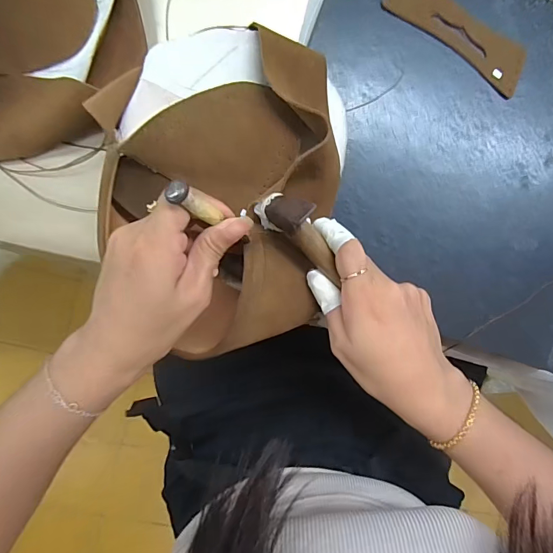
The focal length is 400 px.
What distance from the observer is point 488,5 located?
30.5 cm

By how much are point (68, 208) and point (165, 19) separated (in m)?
0.177

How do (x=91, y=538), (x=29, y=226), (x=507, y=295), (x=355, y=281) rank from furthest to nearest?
1. (x=91, y=538)
2. (x=29, y=226)
3. (x=507, y=295)
4. (x=355, y=281)

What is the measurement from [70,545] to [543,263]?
4.593ft

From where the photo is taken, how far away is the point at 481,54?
1.009 ft

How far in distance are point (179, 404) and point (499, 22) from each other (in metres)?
0.528

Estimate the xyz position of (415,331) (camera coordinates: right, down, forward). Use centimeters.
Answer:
(9.6, 3.7, 26.2)

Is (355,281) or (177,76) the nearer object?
(355,281)

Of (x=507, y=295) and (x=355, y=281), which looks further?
(x=507, y=295)

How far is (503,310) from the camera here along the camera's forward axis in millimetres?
323

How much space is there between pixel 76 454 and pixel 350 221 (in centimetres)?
112.8

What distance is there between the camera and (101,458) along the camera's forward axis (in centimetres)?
118.0

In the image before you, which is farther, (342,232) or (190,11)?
(190,11)

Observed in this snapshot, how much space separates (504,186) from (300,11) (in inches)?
9.13

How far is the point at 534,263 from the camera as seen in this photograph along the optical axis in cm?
32.2

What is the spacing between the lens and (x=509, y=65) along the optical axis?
30.7 centimetres

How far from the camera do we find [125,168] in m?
0.298

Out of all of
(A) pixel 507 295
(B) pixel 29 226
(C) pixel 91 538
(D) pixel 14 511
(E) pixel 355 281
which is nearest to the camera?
(E) pixel 355 281

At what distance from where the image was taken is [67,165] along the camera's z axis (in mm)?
357

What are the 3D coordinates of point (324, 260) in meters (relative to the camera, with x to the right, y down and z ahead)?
(0.035, -0.012, 0.274)

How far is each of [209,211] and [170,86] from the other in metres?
0.115

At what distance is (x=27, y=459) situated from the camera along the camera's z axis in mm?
284

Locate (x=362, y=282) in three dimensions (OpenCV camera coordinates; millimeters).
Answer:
(59, 4, 260)
